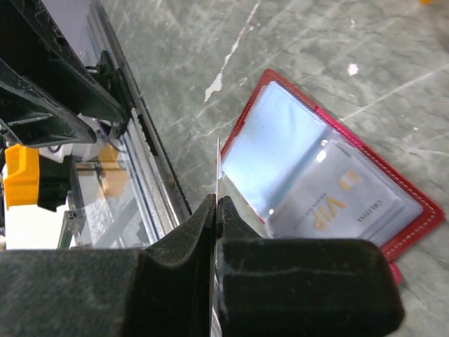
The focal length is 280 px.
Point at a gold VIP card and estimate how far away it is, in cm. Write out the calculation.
Position in the image: (337, 199)
Endpoints: (296, 180), (360, 236)
Apparent size = √((360 − 296)² + (236 − 180)²) = 85 px
Real size ≈ 5.5 cm
Distance from the camera = focal length × real size ÷ apparent size = 280 × 5.5 ÷ 85 = 18.1 cm
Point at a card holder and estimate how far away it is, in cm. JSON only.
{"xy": [309, 178], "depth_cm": 18.9}
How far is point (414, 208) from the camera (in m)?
0.14
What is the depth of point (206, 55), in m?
0.30
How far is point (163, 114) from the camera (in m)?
0.38
